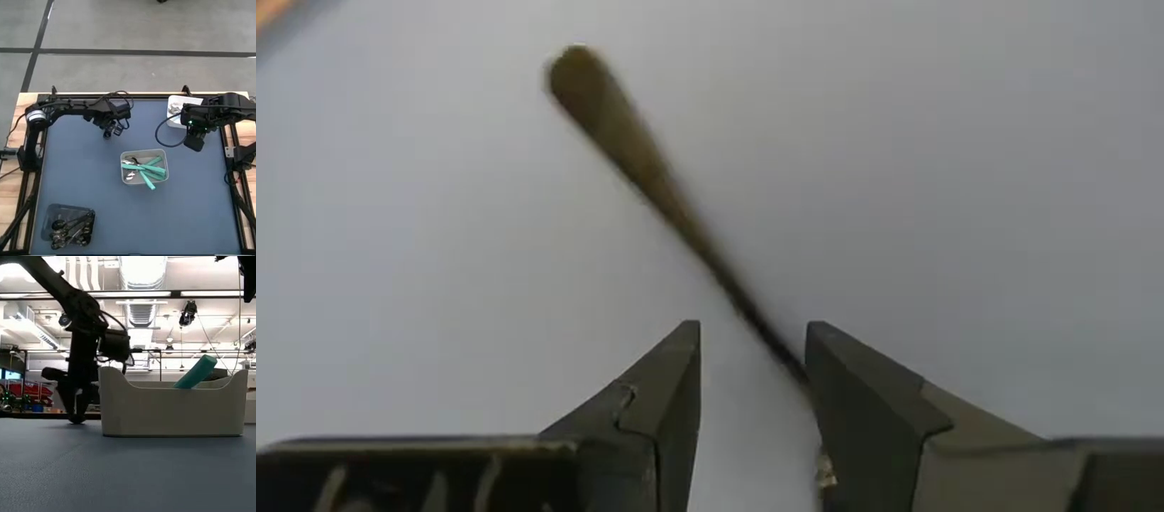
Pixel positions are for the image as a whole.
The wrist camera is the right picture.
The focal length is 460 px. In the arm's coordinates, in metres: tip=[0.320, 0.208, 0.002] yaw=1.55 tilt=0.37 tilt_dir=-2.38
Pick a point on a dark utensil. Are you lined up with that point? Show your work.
Dark utensil: pixel (660, 192)
Going straight down, the gripper lands at: (763, 330)
Gap right in the image ≈ -0.028 m
Gap up in the image ≈ 0.036 m
Image right, in the arm's axes = (cos(yaw), sin(yaw)) = (cos(1.55), sin(1.55)) = (0.021, 1.000)
Image up, in the arm's axes = (-sin(yaw), cos(yaw)) = (-1.000, 0.021)
Move = gap right × image right + gap up × image up = -0.028 × (0.021, 1.000) + 0.036 × (-1.000, 0.021) = (-0.037, -0.027) m
Target = tip + move = (0.320, 0.208) + (-0.037, -0.027) = (0.283, 0.181) m
Distance to move = √((-0.037)² + (-0.027)²) = 0.046 m
Lined up (within 0.02 m)? 0.046 ≥ 0.02, so no
